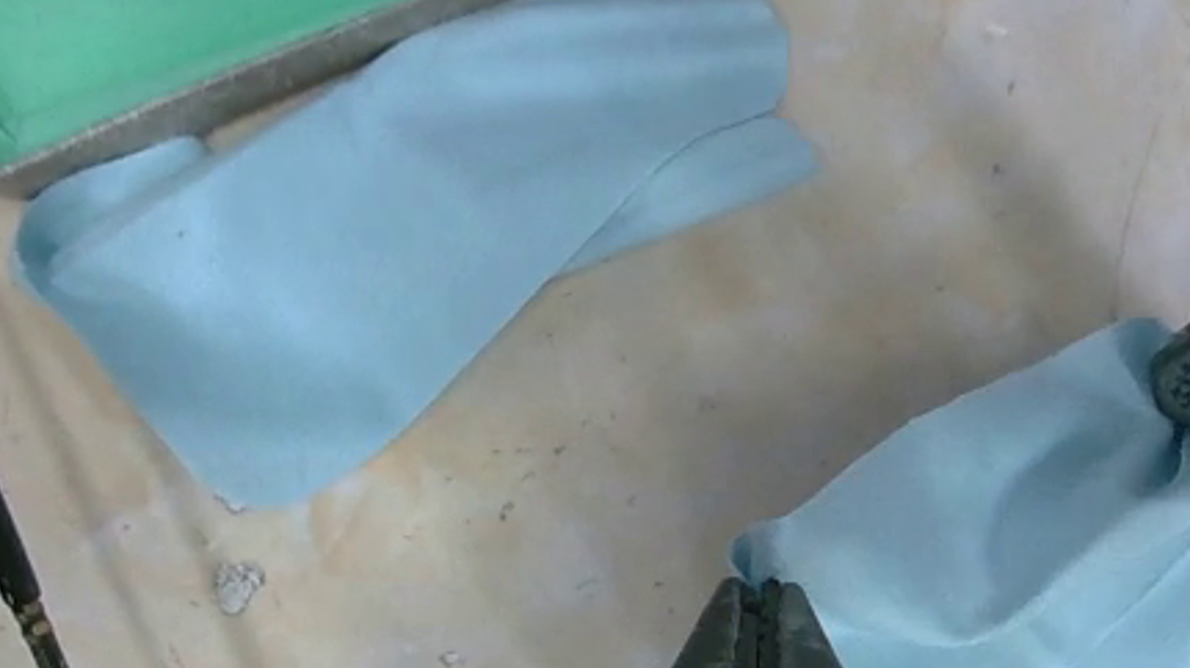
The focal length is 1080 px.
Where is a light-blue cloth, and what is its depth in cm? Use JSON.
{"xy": [280, 293], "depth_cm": 17.7}
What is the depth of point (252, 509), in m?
0.171
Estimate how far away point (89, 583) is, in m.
0.183
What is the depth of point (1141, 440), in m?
0.177
